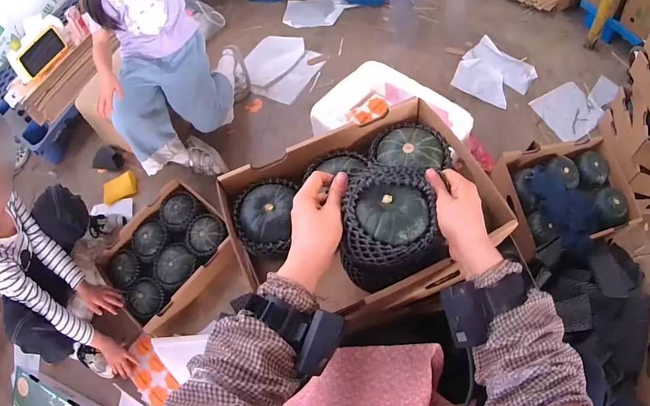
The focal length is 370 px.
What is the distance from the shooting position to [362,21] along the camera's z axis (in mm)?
1336

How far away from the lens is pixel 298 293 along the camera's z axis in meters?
0.359

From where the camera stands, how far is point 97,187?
1087mm

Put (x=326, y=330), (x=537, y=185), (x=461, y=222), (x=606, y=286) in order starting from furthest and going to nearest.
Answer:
(x=537, y=185)
(x=606, y=286)
(x=461, y=222)
(x=326, y=330)

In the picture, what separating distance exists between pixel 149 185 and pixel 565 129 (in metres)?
1.321

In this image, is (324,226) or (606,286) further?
(606,286)

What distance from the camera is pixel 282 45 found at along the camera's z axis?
3.994ft

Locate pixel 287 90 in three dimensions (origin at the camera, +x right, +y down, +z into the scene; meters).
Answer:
(-0.126, -0.365, 1.153)

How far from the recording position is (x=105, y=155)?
41.33 inches

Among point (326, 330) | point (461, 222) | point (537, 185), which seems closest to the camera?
point (326, 330)

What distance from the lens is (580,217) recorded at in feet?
2.221

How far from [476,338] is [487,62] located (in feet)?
3.657

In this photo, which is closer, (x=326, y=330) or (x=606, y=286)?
(x=326, y=330)

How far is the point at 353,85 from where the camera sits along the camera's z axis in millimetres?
1004

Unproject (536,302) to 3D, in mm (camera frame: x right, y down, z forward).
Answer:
(217, 114, 330)

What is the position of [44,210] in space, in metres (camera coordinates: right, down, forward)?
(-0.671, 0.051, 0.689)

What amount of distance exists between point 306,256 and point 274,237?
0.453 feet

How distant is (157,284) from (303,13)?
1176 millimetres

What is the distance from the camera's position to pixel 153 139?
0.882 metres

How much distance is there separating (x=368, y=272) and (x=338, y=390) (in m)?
0.159

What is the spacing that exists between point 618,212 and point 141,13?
130.4 centimetres

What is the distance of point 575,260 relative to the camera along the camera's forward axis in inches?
24.90
